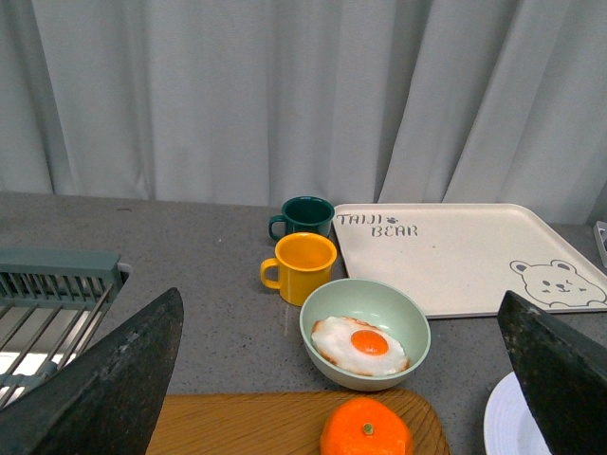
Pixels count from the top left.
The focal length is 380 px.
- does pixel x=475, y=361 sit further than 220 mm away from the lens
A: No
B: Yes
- B
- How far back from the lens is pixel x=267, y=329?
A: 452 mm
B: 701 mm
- A
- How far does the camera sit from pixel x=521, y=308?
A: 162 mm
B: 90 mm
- B
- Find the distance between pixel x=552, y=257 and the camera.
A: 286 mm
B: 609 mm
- B
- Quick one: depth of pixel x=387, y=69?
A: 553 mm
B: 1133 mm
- A
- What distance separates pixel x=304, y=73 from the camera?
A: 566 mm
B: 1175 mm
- A
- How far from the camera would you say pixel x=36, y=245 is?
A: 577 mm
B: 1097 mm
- A
